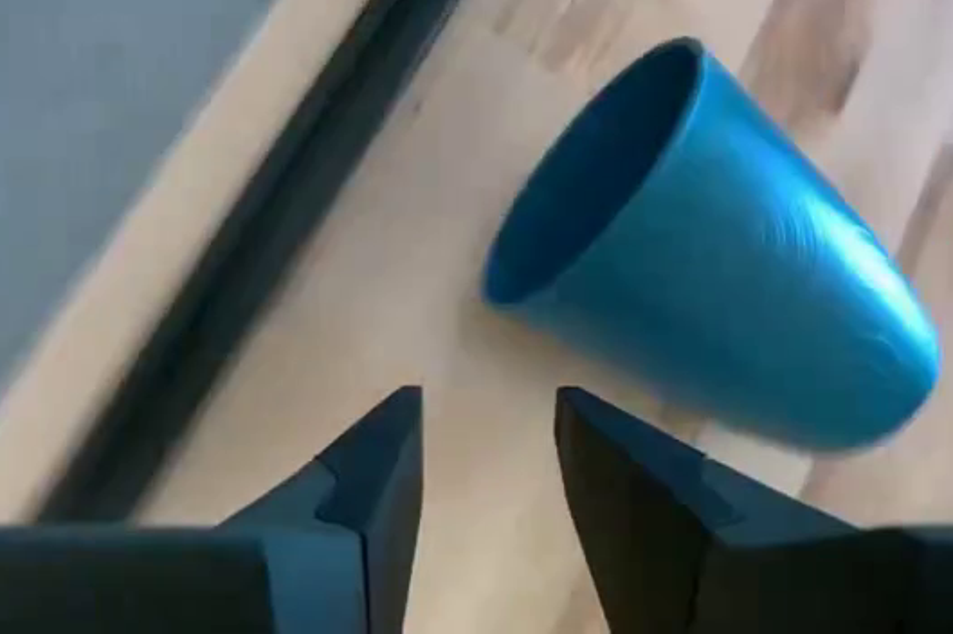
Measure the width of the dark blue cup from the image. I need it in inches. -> 3
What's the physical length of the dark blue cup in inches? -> 5
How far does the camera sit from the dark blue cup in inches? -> 5
